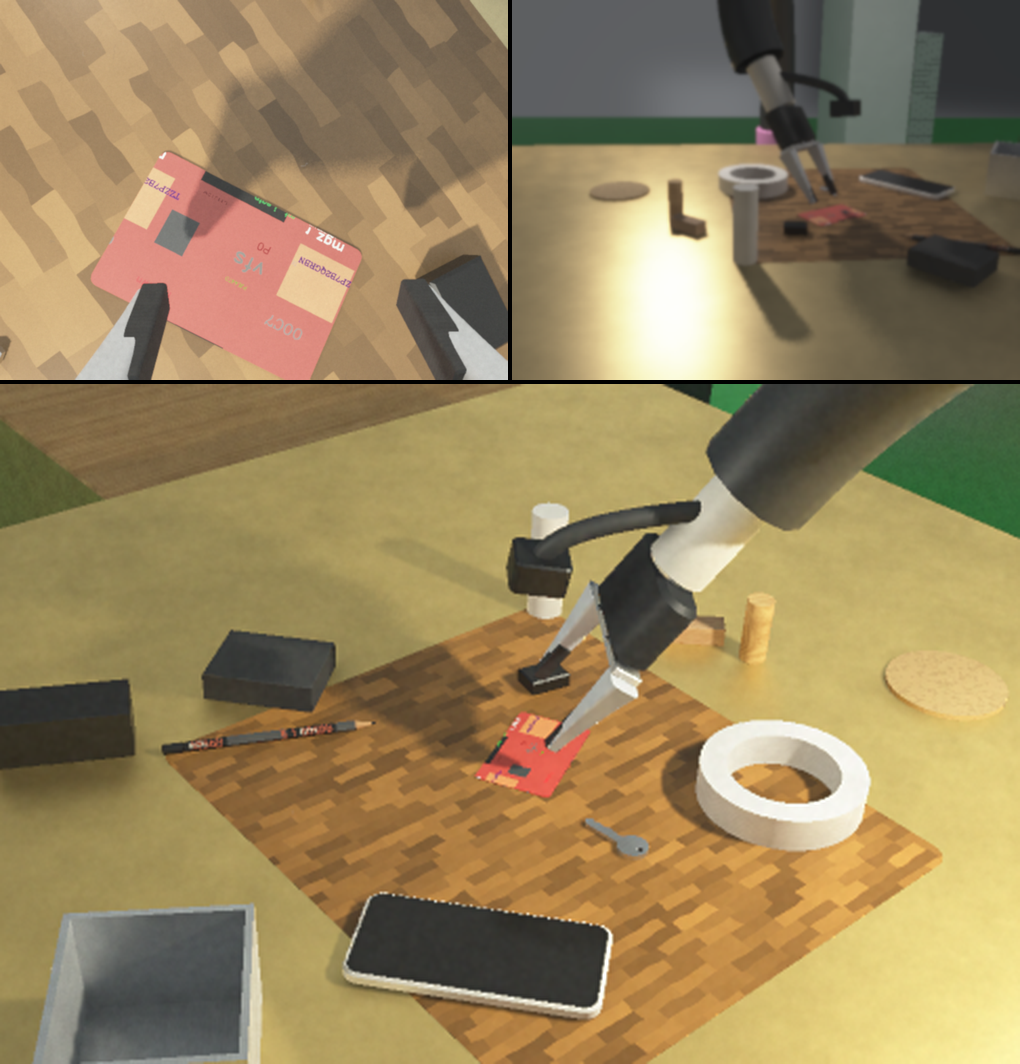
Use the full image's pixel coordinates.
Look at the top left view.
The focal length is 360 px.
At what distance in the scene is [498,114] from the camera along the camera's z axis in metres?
0.157

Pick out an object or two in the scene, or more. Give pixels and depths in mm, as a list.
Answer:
- block [472, 297]: 131 mm
- card [231, 268]: 133 mm

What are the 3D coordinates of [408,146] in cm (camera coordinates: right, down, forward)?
(6.4, -1.8, 15.0)

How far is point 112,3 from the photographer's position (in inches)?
5.65

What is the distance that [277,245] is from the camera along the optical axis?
5.37 inches

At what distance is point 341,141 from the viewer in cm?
14.7

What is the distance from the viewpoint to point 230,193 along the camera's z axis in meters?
0.137

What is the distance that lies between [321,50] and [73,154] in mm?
106

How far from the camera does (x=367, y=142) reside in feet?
0.485

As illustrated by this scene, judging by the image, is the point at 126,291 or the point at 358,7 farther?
the point at 358,7

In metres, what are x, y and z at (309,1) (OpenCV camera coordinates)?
(0.024, -0.080, 0.154)

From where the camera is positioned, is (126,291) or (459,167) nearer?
(126,291)

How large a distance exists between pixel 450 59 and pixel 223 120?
0.103 meters

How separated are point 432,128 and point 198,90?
0.322 feet

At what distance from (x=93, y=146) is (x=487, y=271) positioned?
15.2cm

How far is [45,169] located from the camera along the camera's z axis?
13.1 centimetres

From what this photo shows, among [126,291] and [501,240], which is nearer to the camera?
[126,291]

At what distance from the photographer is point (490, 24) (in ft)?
0.537
